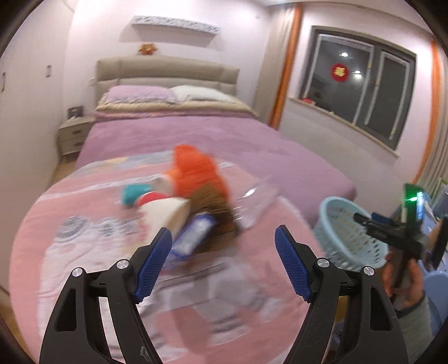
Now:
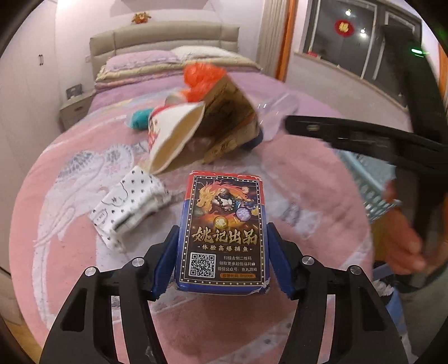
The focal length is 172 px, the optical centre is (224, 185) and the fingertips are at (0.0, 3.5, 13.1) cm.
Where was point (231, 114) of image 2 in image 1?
[213, 215]
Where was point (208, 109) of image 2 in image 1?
[194, 207]
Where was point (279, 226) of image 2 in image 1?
[244, 312]
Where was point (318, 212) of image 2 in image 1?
[282, 299]
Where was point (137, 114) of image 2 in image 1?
[129, 191]
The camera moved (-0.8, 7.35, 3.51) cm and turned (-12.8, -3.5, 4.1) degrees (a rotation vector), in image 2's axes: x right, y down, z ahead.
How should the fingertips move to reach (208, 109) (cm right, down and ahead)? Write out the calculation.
Match in image 1: (194, 207)
Lens distortion: too large to triangulate
Estimated depth: about 18.4 cm
Right of the camera: about -1.9 cm
Down from the camera: about -8.6 cm
From the fingertips = (right, down, depth) - fingertips = (-1.9, -8.6, 18.4) - (0.0, 3.5, 13.1) = (-1.9, -12.1, 5.3) cm
Between the fingers? no
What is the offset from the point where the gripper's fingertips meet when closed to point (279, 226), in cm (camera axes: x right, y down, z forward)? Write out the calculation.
Match in image 1: (244, 312)
Lens distortion: too large to triangulate
Estimated depth: about 16.5 cm
Right of the camera: about 5.5 cm
Down from the camera: about 4.2 cm
From the fingertips = (right, down, depth) - fingertips = (5.5, 4.2, 16.5) - (0.0, 3.5, 13.1) = (5.5, 0.7, 3.4) cm
Between the fingers? no
